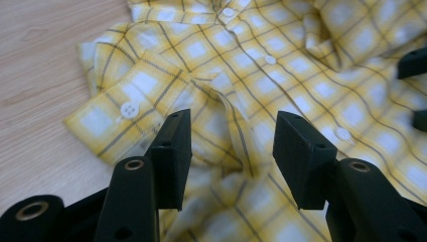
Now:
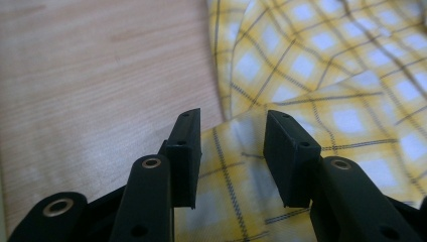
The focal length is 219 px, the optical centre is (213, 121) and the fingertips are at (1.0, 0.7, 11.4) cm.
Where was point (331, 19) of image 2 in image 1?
[224, 53]
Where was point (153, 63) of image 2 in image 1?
[48, 123]
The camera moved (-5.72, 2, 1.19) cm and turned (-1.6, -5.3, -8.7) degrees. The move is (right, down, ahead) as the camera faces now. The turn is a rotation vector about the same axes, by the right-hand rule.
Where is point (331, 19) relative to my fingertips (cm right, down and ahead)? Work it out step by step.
Same point in image 1: (224, 53)
Lens distortion: small
With the camera's turn undone = (224, 53) rotated by (1.6, 5.3, 8.7) degrees = (255, 50)
Disparity in x = 255 - 331 = -76 px
Pixels from centre = 255 - 213 = 42 px
Depth = (focal length × move right - pixels from centre × move ahead) / disparity = (219 × (-5.72) - 42 × 1.19) / (-76) = (-1252.68 - 49.98) / (-76) = -1302.66 / (-76) = 17.1 cm
Right of the camera = (x - centre x) × depth / focal length = (331 - 213) × 17.1 / 219 = 9.2 cm
Down from the camera = (y - centre y) × depth / focal length = (19 - 121) × 17.1 / 219 = -8.0 cm
Offset = (right, down, depth) - fingertips = (9.2, -8.0, 17.1) - (1.0, 0.7, 11.4) = (8.2, -8.7, 5.7) cm
Between the fingers? no
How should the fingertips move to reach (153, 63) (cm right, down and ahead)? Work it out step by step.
Same point in image 1: (48, 123)
Lens distortion: small
With the camera's turn undone = (48, 123) rotated by (1.6, 5.3, 8.7) degrees = (79, 95)
Disparity in x = 79 - 153 = -74 px
Pixels from centre = 79 - 213 = -134 px
Depth = (focal length × move right - pixels from centre × move ahead) / disparity = (219 × (-5.72) - (-134) × 1.19) / (-74) = (-1252.68 - (-159.46)) / (-74) = -1093.22 / (-74) = 14.8 cm
Right of the camera = (x - centre x) × depth / focal length = (153 - 213) × 14.8 / 219 = -4.1 cm
Down from the camera = (y - centre y) × depth / focal length = (63 - 121) × 14.8 / 219 = -3.9 cm
Offset = (right, down, depth) - fingertips = (-4.1, -3.9, 14.8) - (1.0, 0.7, 11.4) = (-5.1, -4.6, 3.4) cm
Between the fingers? no
